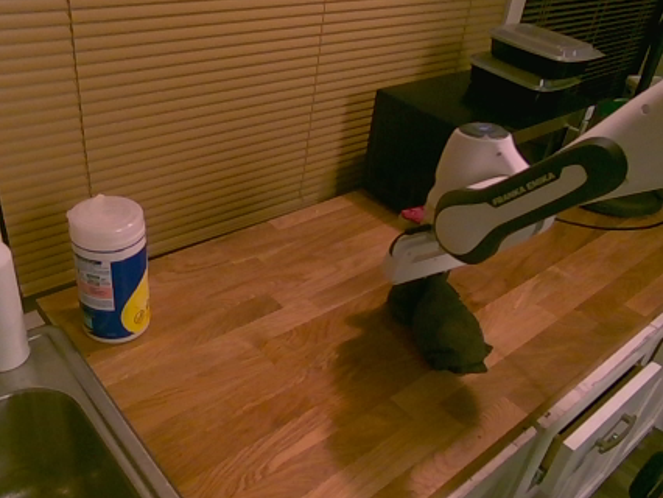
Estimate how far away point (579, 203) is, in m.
0.671
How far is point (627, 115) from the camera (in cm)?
63.8
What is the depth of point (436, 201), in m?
0.916
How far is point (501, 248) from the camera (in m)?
0.788
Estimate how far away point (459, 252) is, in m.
0.790
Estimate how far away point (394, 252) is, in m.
0.938
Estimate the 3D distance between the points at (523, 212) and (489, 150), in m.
0.149
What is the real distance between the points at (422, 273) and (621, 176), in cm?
38.0
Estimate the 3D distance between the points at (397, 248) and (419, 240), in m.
0.036
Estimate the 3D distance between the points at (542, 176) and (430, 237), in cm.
27.4
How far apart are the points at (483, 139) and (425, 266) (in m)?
0.228
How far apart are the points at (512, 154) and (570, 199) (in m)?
0.176
